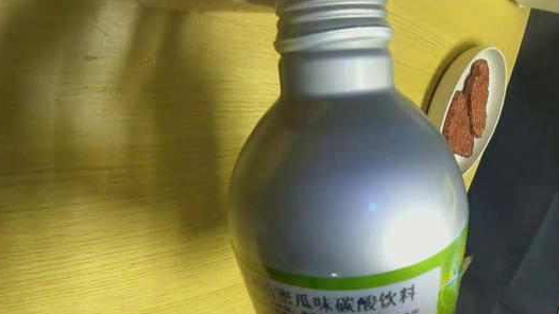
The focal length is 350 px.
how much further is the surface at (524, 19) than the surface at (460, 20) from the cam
8.3 cm.
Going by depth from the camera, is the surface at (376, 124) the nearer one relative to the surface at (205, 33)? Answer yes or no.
Yes.
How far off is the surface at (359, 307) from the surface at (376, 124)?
4.7 cm.
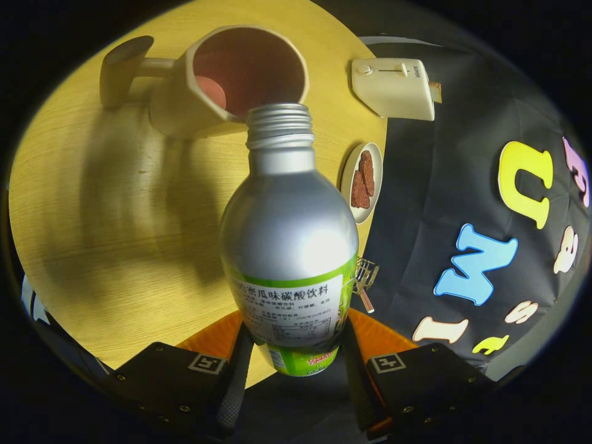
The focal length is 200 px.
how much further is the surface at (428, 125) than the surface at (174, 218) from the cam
32.8 cm.
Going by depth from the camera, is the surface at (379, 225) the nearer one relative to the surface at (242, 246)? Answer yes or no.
No.
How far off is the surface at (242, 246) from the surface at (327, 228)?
3.2 cm.
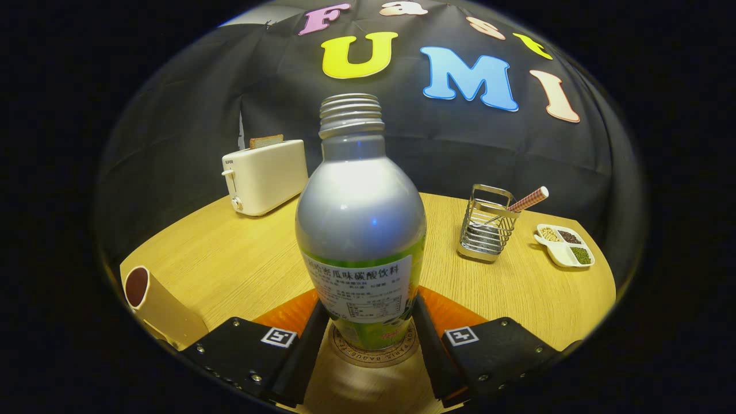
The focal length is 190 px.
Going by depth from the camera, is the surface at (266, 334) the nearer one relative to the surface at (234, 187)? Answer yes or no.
Yes.
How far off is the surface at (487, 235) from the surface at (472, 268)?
5.9 cm.
